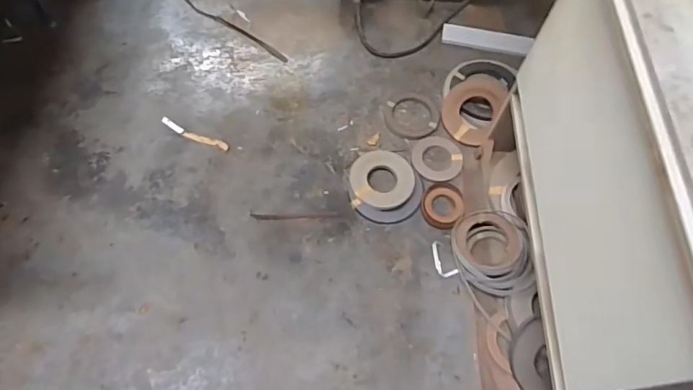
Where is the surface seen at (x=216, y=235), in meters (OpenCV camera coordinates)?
(-0.453, 0.142, 1.652)

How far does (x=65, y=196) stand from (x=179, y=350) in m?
0.722

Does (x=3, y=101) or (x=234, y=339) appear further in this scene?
(x=3, y=101)

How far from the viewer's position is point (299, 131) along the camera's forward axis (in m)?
1.881

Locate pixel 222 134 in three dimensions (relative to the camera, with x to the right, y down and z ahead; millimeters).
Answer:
(-485, -235, 1853)

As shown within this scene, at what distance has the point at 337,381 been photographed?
1.452 metres

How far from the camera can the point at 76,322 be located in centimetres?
146.5

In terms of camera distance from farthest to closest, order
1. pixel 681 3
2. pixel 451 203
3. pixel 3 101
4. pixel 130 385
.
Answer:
pixel 3 101 > pixel 451 203 > pixel 130 385 > pixel 681 3

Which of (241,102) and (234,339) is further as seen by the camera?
(241,102)

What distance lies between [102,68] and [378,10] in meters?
1.244

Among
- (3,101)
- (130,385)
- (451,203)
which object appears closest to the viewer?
(130,385)

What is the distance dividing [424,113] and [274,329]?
3.359 feet

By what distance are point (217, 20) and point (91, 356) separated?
4.932ft

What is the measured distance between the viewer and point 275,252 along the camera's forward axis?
1628mm

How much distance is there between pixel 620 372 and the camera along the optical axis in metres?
0.974

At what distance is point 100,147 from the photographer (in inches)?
72.56

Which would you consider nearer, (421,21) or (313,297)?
(313,297)

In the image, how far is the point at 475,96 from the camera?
6.117 feet

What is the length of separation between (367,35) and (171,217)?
113.7cm

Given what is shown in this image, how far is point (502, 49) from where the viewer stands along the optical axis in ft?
6.411

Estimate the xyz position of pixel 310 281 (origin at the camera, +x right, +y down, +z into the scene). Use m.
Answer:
(-0.119, 0.290, 1.588)

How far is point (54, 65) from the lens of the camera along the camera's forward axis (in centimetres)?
205.2

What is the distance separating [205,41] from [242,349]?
4.491 feet
